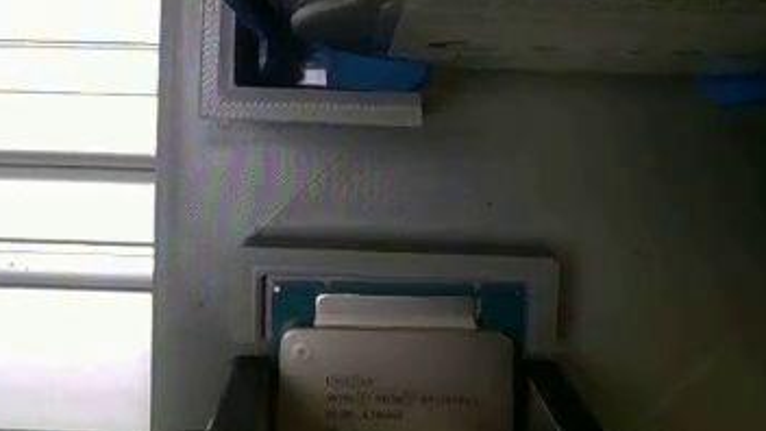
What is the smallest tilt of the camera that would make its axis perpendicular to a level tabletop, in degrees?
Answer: ~7 degrees
